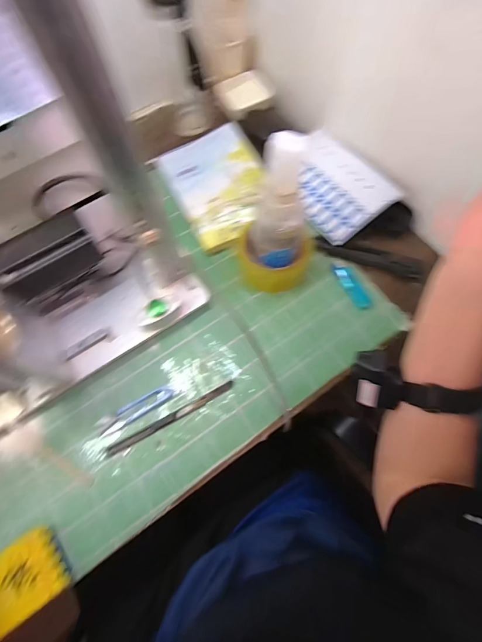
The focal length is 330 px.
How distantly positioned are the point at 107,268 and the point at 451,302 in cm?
42.4

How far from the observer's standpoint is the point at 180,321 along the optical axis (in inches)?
17.79

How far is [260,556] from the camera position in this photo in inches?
15.09

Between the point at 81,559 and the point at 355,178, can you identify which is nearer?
the point at 81,559

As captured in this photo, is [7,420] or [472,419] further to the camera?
[7,420]

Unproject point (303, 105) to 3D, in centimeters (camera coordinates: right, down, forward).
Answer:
(10.4, -36.2, 55.3)

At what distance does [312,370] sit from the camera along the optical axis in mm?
425

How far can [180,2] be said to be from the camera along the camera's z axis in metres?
0.420

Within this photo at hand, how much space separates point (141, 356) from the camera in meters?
0.440

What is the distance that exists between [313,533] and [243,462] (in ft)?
0.475

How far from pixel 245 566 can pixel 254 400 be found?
186 mm

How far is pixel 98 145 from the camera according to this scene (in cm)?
25.8

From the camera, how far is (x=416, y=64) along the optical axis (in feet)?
1.211

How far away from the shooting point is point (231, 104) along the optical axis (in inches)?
23.64

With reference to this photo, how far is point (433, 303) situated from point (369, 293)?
0.541ft

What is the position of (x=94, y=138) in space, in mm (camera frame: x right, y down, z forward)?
(-112, -139, 251)

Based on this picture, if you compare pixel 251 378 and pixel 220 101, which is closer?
pixel 251 378

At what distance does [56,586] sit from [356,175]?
62.1cm

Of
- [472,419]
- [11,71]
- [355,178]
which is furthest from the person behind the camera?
[355,178]

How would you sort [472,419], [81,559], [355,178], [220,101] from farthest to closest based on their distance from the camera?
[220,101], [355,178], [81,559], [472,419]

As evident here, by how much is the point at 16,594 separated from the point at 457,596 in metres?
0.396

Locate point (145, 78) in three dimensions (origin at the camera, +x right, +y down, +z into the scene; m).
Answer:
(-0.169, -0.431, 0.585)

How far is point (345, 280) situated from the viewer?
1.537 ft
